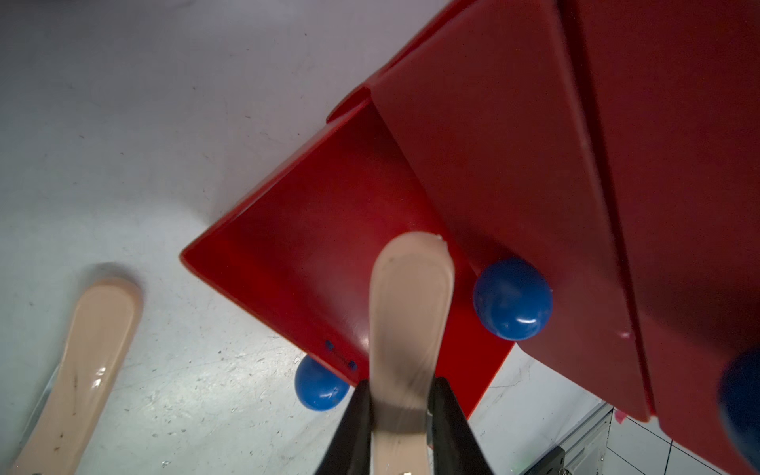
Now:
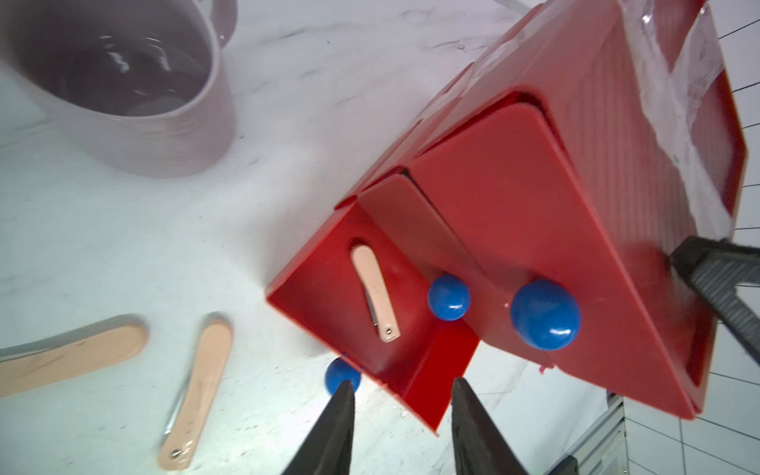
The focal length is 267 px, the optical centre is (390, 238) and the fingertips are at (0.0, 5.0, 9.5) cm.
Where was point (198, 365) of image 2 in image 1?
[72, 349]
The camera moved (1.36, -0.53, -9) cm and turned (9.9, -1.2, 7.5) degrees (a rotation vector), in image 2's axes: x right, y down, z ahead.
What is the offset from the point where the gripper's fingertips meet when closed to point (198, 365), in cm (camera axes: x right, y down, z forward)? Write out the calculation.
Match in image 1: (72, 349)
Lens distortion: small
Without the rotation = (72, 349) rotated by (-9.9, 1.2, -7.5) degrees = (74, 450)
Shift in x = 74 − 198 = -124 px
Pixels from centre = 74 − 390 = -316 px
Depth = (focal length × move right − pixels from centre × move ahead) ÷ shift = (267 × 1.36 − (-316) × (-9)) ÷ (-124) = (363.12 − 2844) ÷ (-124) = -2480.88 ÷ (-124) = 20.0 cm
Right of the camera ≈ -14.5 cm
Down from the camera ≈ 9.0 cm
From the fingertips = (right, down, depth) − fingertips = (-14.5, 9.0, 20.0) − (0.0, 5.0, 9.5) = (-14.5, 4.0, 10.5) cm
If I closed now, would that point be between the fingertips? no
